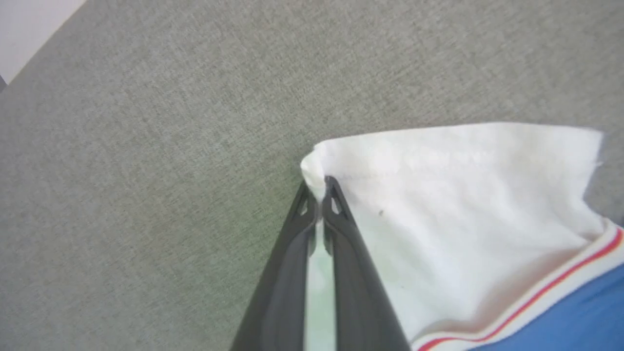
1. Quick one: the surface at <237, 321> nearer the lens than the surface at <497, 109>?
No
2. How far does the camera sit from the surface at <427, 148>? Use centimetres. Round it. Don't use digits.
Ten centimetres
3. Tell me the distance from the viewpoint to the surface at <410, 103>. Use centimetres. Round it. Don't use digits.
Ten centimetres
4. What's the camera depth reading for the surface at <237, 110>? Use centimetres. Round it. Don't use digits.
Ten centimetres
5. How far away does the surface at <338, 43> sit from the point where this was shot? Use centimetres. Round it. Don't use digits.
Ten centimetres
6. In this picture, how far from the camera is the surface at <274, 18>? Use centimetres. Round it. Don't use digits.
Ten centimetres
